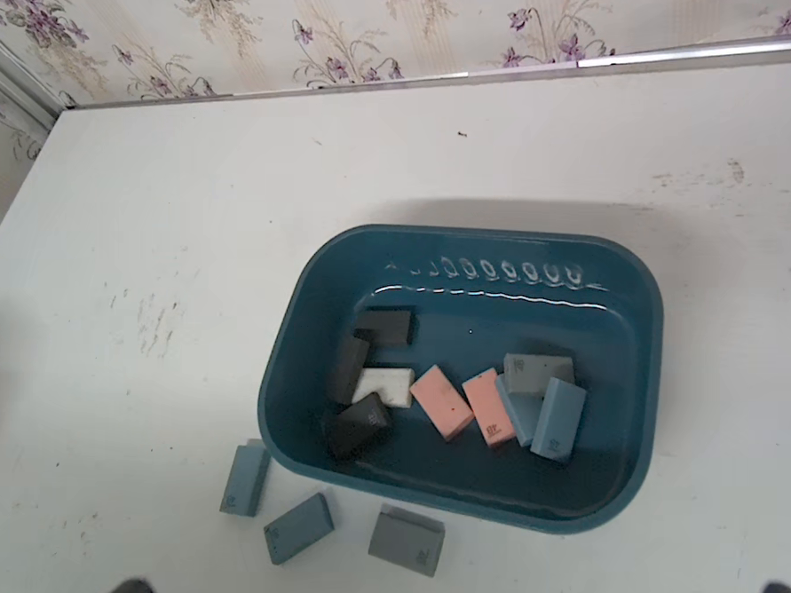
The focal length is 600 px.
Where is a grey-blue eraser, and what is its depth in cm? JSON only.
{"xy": [303, 526], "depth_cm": 40.0}
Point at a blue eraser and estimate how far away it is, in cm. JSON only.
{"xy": [563, 404], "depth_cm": 37.0}
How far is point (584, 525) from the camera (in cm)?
29.8
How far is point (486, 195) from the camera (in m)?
0.490
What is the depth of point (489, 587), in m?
0.360
